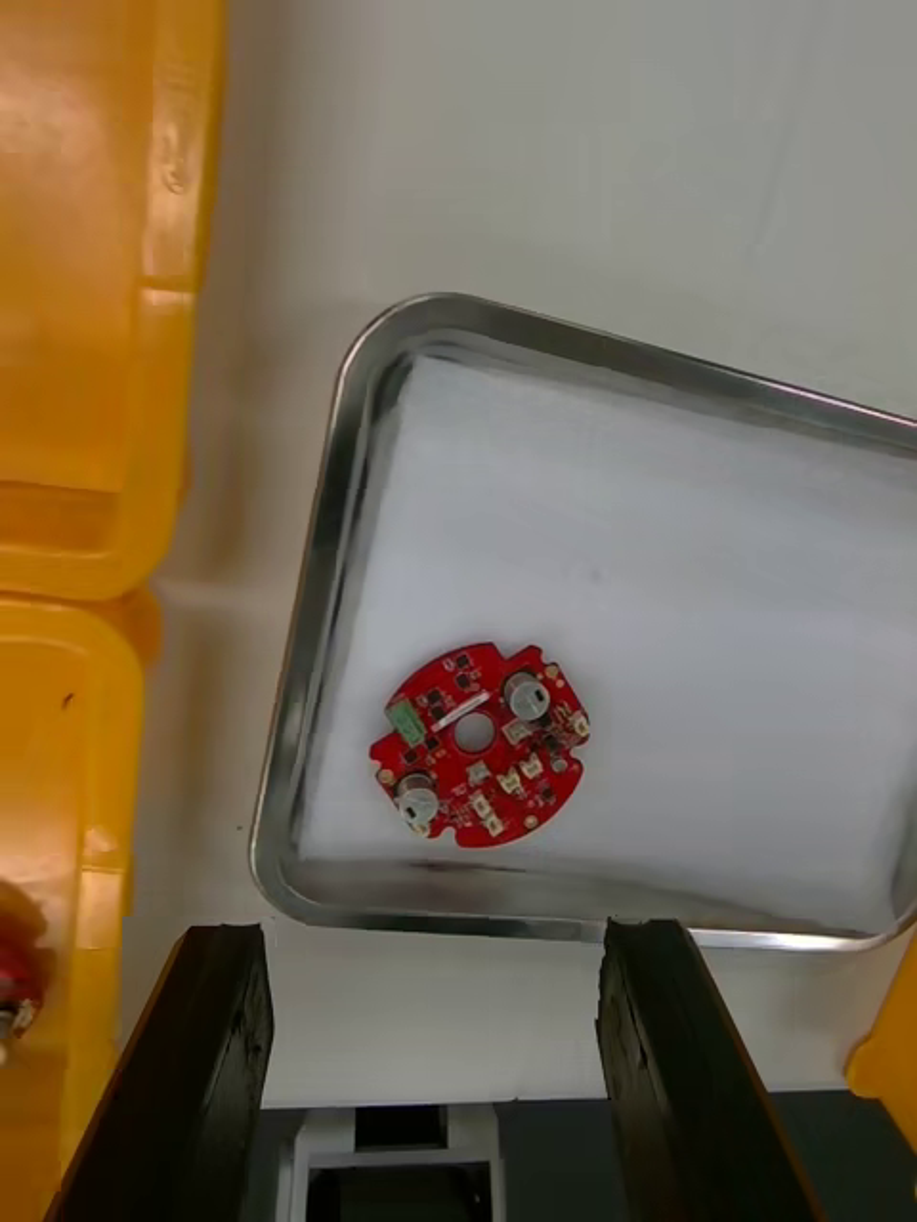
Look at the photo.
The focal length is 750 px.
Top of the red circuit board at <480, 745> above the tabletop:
2 cm
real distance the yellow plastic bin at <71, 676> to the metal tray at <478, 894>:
20 cm
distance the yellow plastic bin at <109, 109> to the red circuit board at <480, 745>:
27 cm
